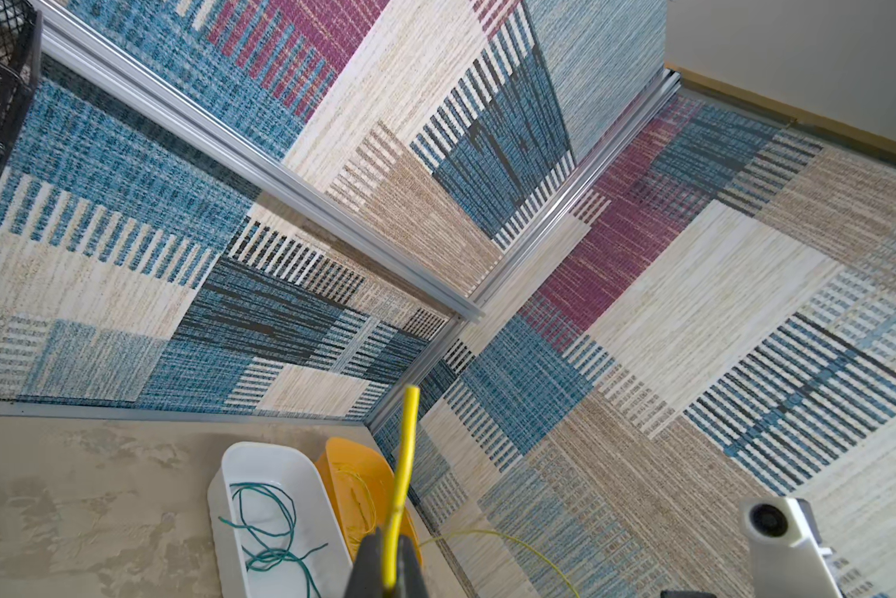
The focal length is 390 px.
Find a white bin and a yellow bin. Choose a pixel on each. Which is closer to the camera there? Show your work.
White bin: at (270, 461), depth ≈ 60.7 cm
Yellow bin: at (356, 471), depth ≈ 75.5 cm
Compare the depths: 60.7 < 75.5
Answer: white bin
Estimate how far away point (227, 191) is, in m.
0.471
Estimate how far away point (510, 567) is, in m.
0.784
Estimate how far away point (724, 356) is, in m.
0.647
